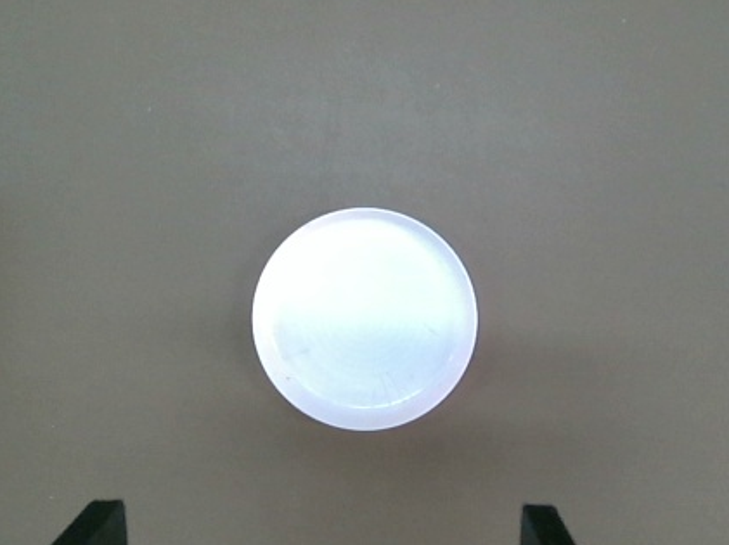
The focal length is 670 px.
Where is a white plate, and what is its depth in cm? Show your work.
Pixel: (364, 314)
Endpoints: (253, 319), (477, 319)
Apparent size = 477 − 253 = 224 px
Real size ≈ 18.7 cm
Distance from the camera = focal length × real size ÷ apparent size = 670 × 18.7 ÷ 224 = 55.9 cm
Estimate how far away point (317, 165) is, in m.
0.56
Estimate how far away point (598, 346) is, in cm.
57.1
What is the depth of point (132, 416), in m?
0.58
